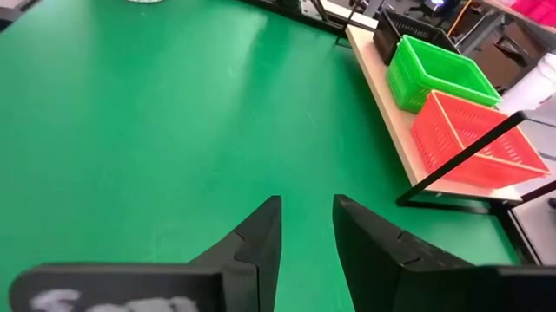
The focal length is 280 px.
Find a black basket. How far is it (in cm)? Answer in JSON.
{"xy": [437, 38], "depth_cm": 56.2}
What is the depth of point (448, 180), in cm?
36.7
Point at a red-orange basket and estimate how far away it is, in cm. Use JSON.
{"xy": [518, 168], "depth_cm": 34.3}
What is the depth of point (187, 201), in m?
0.287
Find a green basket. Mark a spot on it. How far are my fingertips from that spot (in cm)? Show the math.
Where the fingertips would meet: at (307, 206), depth ~ 10.9 cm
Green basket: at (437, 68), depth ~ 48.1 cm
Forward = object depth - fingertip depth = 48.1 - 10.9 = 37.2 cm
Right of the fingertips ~ 26.0 cm
Down from the fingertips ~ -17.3 cm
Total distance = sqrt(forward**2 + right**2 + down**2) = sqrt(37.2**2 + 26.0**2 + (-17.3)**2) = 48.6 cm
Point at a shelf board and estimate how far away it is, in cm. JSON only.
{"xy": [398, 118], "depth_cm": 43.1}
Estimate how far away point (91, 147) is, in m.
0.286
